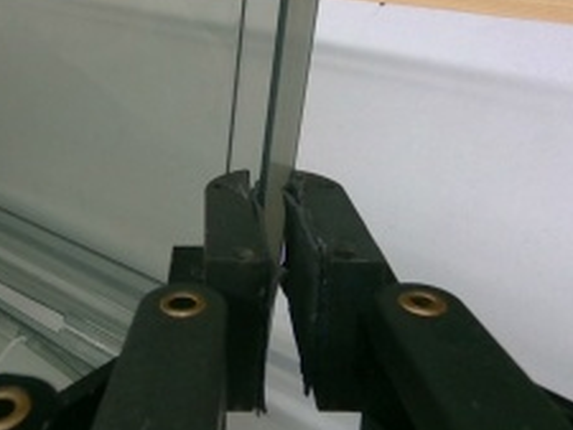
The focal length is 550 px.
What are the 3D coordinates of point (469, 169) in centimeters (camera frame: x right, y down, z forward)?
(5.8, -1.5, 18.5)

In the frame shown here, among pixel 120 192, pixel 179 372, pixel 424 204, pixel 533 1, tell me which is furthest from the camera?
pixel 533 1

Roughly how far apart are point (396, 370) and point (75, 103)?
106mm

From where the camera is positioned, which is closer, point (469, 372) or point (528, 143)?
point (469, 372)

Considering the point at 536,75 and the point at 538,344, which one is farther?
the point at 536,75

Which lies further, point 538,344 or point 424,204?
point 424,204

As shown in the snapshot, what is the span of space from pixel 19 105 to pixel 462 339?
0.13 metres

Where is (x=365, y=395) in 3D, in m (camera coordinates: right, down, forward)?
(0.011, 0.025, 0.081)

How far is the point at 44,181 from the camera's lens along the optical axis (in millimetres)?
150

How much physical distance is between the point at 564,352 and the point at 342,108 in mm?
107

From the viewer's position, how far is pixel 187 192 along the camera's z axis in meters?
0.13

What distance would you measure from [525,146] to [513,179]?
1.4cm

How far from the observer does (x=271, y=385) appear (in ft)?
0.50

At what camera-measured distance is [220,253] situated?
79mm

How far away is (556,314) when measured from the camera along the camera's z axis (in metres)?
0.15

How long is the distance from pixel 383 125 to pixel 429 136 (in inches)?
0.64

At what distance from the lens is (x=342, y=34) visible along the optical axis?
23.3 centimetres

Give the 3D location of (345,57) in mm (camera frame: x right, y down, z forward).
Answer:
(23, -64, 224)

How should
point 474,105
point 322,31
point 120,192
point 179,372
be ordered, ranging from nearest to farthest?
point 179,372 → point 120,192 → point 474,105 → point 322,31

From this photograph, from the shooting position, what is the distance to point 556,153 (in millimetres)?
184

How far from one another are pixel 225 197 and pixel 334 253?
2.6cm

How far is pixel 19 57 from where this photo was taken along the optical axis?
5.44 inches

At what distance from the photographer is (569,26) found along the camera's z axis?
21.5 centimetres
